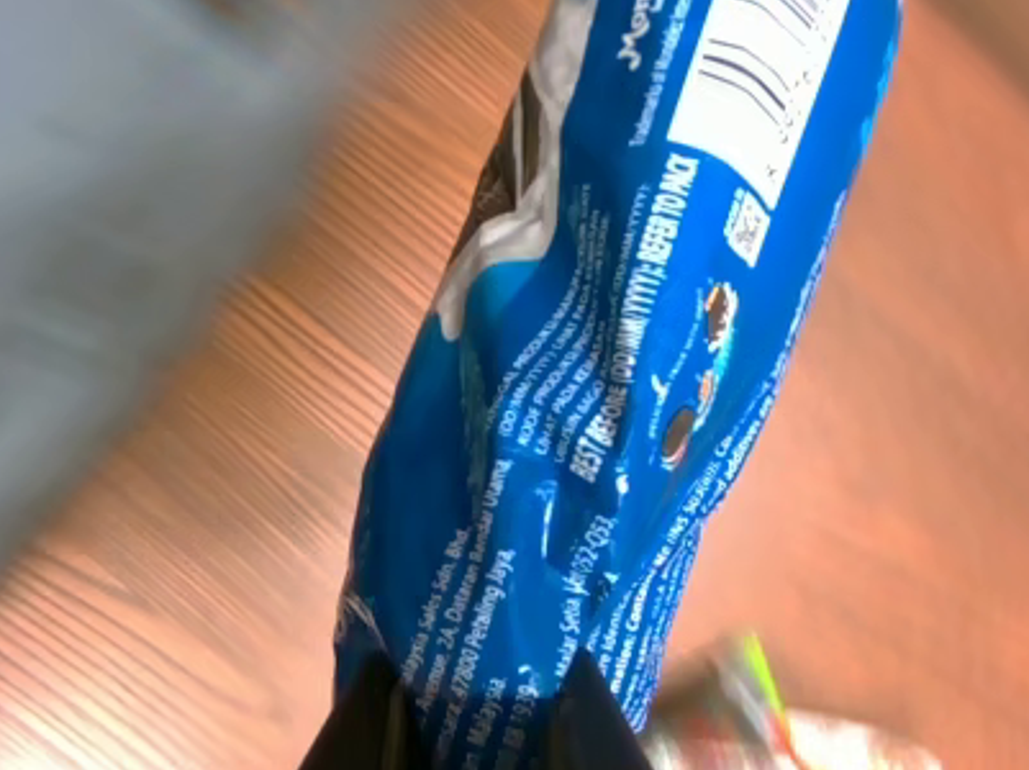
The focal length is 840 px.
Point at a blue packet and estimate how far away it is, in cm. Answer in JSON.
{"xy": [596, 365], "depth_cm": 8.3}
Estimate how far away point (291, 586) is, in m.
0.424
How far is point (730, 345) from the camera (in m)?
0.088
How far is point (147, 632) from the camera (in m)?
0.414
